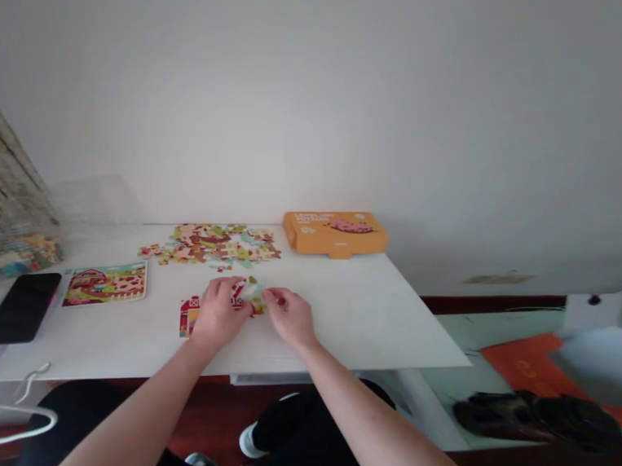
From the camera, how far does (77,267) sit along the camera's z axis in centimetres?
43.0

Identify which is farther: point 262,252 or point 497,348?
point 497,348

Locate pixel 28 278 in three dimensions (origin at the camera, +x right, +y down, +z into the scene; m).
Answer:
(-0.524, 0.118, 0.341)

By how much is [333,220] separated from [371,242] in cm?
11.4

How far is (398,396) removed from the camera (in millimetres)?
778

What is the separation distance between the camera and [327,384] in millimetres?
369

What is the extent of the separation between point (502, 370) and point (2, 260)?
1.235 metres

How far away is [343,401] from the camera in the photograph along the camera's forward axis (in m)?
0.347

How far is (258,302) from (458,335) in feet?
2.288

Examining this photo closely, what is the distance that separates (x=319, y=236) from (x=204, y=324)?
0.384 m

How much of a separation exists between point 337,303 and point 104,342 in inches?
17.55

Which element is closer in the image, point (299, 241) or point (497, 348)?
point (299, 241)

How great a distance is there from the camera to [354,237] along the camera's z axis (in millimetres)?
689

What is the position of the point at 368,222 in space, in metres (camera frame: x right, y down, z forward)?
(0.136, -0.036, 0.732)

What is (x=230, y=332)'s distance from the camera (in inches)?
14.52

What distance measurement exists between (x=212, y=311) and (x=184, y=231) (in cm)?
34.4

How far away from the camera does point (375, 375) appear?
841mm

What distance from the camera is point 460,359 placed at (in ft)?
1.748

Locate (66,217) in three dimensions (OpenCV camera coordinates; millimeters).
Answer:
(-543, -48, 440)

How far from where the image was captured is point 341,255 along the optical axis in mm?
679
